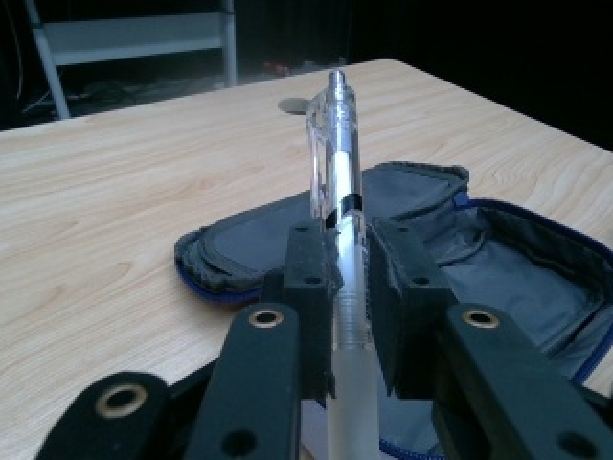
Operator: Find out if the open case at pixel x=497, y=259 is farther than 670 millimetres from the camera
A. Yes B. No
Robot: B
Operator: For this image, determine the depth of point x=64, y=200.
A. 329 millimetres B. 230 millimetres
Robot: A
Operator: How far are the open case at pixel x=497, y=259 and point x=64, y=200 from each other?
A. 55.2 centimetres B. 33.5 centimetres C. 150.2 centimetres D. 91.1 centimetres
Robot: B
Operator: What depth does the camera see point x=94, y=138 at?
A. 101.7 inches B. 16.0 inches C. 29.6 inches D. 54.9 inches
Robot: B
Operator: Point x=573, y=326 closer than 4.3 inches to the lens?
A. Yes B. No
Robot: B
